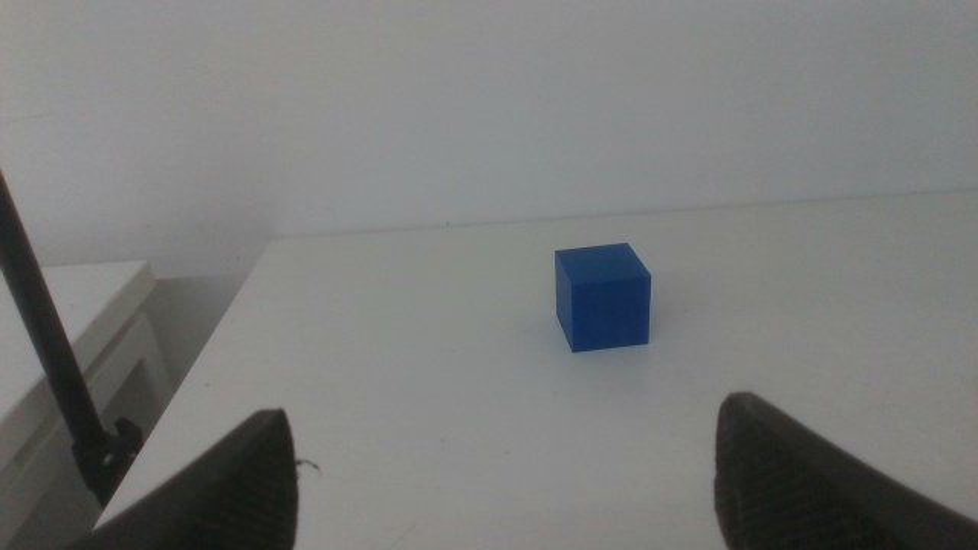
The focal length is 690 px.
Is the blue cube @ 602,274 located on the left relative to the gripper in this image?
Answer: no
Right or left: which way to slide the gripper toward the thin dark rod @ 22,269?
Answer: left
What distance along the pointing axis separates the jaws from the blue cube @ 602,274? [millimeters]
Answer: ~297 millimeters
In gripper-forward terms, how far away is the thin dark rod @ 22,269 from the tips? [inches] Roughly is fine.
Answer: ~11 inches
